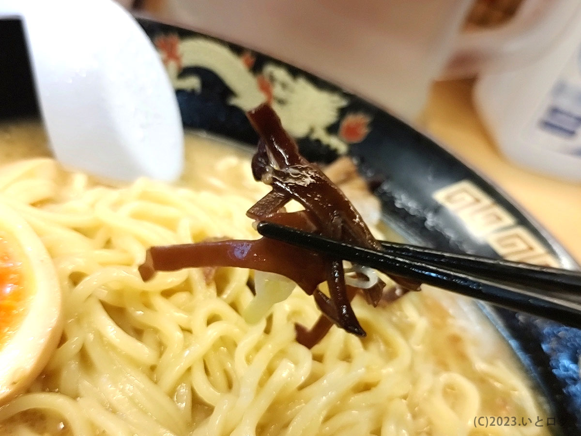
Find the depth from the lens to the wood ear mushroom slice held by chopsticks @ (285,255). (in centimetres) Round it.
Its depth is about 16 centimeters.
